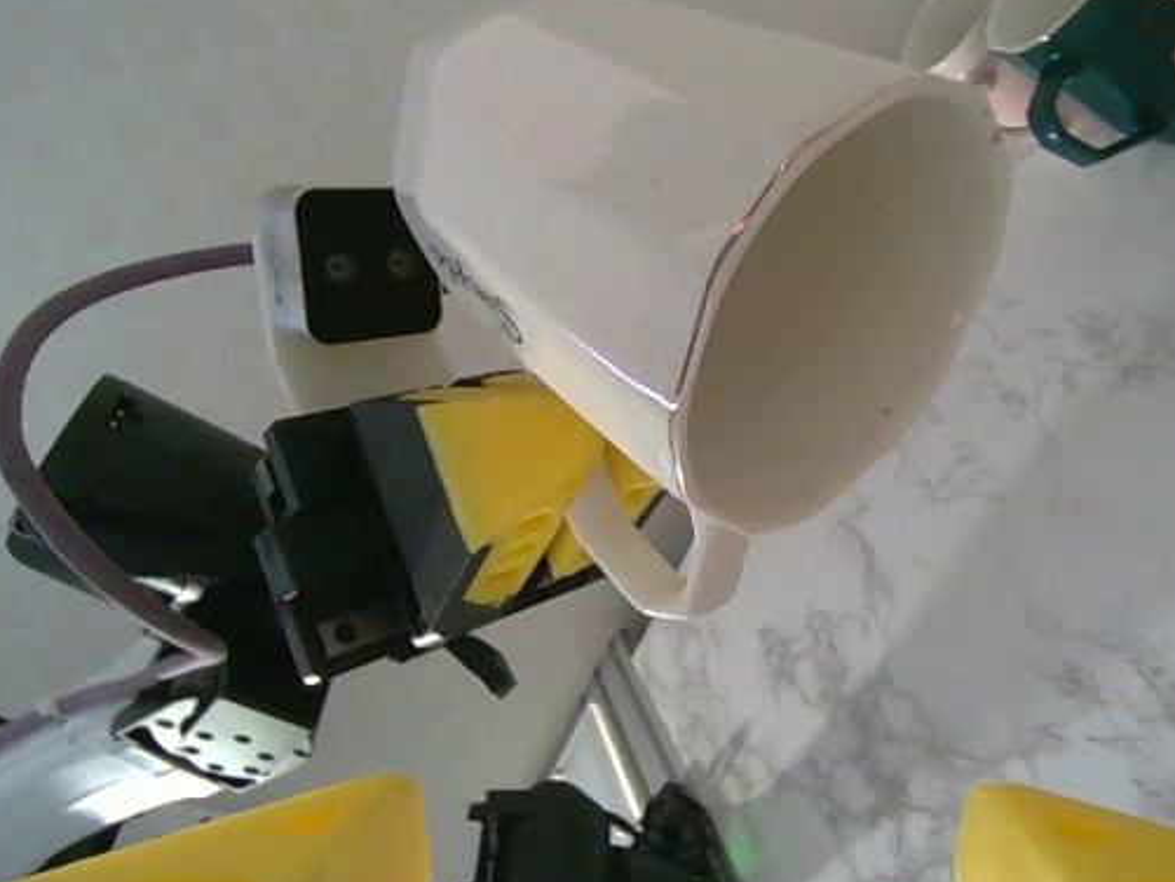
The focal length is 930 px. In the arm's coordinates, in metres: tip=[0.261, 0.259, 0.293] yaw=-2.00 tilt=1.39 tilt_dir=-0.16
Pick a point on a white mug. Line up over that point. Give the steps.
White mug: pixel (606, 165)
Spot straight below the gripper: right of the picture
Gap right in the picture ≈ 0.013 m, after correcting for the viewing angle (in raw pixels, the point is left of the landing spot)
Gap up in the picture ≈ 0.097 m
Picture right, in the arm's axes = (cos(yaw), sin(yaw)) = (cos(-2.00), sin(-2.00)) = (-0.416, -0.909)
Picture up, in the arm's axes = (-sin(yaw), cos(yaw)) = (0.909, -0.416)
Move = gap right · picture right + gap up · picture up = 0.013 · (-0.416, -0.909) + 0.097 · (0.909, -0.416) = (0.083, -0.052) m
New position = tip + move = (0.261, 0.259) + (0.083, -0.052) = (0.344, 0.207) m
Distance to move = √(0.083² + (-0.052)²) = 0.098 m
Lined up to begin with (within 0.02 m)? 0.098 ≥ 0.02, so no
